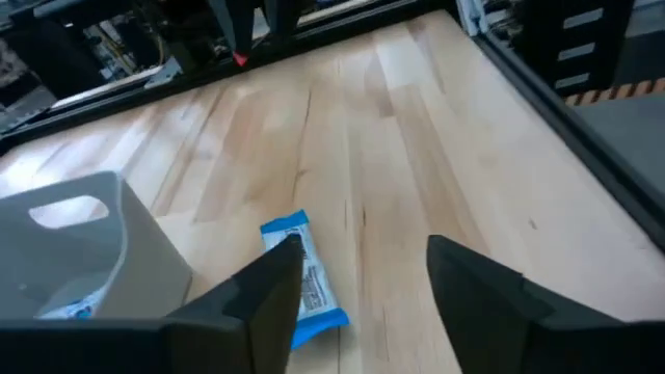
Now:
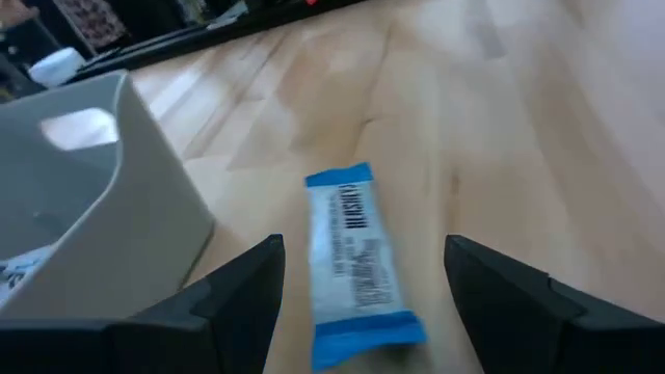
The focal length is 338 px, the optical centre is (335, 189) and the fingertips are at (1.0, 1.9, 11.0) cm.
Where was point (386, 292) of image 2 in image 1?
[323, 299]
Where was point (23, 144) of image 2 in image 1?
[19, 231]
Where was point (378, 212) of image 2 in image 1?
[314, 246]
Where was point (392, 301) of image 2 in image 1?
[328, 305]
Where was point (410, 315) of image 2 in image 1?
[339, 311]
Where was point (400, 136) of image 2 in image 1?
[325, 185]
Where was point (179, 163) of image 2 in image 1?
[158, 227]
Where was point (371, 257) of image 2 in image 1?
[312, 278]
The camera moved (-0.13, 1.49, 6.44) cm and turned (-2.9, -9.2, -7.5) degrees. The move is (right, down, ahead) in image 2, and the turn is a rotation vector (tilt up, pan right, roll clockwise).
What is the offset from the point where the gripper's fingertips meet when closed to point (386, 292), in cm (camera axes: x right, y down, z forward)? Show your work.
In image 1: (323, 299)
Lens distortion: small
With the camera's turn undone = (323, 299) rotated by (2.9, 9.2, 7.5) degrees = (364, 282)
Parallax in x = 364 − 386 = -22 px
Pixels from centre = 364 − 335 = 29 px
Depth = (focal length × move right − pixels from centre × move ahead) ÷ parallax = (338 × (-0.13) − 29 × 6.44) ÷ (-22) = (-43.94 − 186.76) ÷ (-22) = -230.7 ÷ (-22) = 10.5 cm
Right of the camera = (x − centre x) × depth ÷ focal length = (386 − 335) × 10.5 ÷ 338 = 1.6 cm
Down from the camera = (y − centre y) × depth ÷ focal length = (292 − 189) × 10.5 ÷ 338 = 3.2 cm
From the fingertips = (right, down, depth) − fingertips = (1.6, 3.2, 10.5) − (1.0, 1.9, 11.0) = (0.6, 1.3, -0.5) cm
Between the fingers? maybe
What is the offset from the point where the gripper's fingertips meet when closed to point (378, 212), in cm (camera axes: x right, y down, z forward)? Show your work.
In image 1: (314, 246)
Lens distortion: small
With the camera's turn undone = (314, 246) rotated by (2.9, 9.2, 7.5) degrees = (362, 229)
Parallax in y = 229 − 212 = 17 px
Pixels from centre = 229 − 189 = 40 px
Depth = (focal length × move down − pixels from centre × move ahead) ÷ parallax = (338 × 1.49 − 40 × 6.44) ÷ 17 = (503.62 − 257.6) ÷ 17 = 246.02 ÷ 17 = 14.5 cm
Right of the camera = (x − centre x) × depth ÷ focal length = (378 − 335) × 14.5 ÷ 338 = 1.8 cm
Down from the camera = (y − centre y) × depth ÷ focal length = (212 − 189) × 14.5 ÷ 338 = 1.0 cm
From the fingertips = (right, down, depth) − fingertips = (1.8, 1.0, 14.5) − (1.0, 1.9, 11.0) = (0.8, -0.9, 3.5) cm
Between the fingers? no
